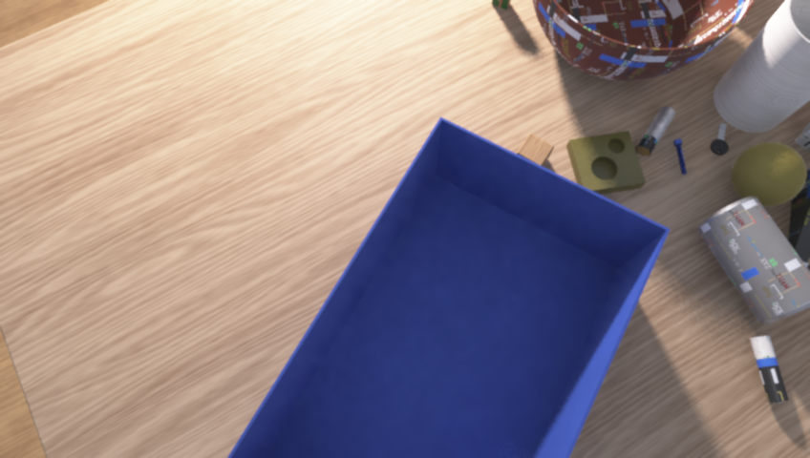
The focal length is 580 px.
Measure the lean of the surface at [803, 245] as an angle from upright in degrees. 64 degrees
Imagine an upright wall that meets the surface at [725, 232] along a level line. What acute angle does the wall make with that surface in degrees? 36 degrees
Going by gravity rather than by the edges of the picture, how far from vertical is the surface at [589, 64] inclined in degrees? 20 degrees
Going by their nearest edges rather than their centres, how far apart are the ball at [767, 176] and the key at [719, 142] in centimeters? 2.3 cm
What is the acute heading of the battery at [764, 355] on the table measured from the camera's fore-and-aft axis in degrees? 5 degrees
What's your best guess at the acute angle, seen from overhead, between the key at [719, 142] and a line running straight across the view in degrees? 80 degrees
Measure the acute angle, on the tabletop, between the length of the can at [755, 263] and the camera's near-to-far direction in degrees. 24 degrees
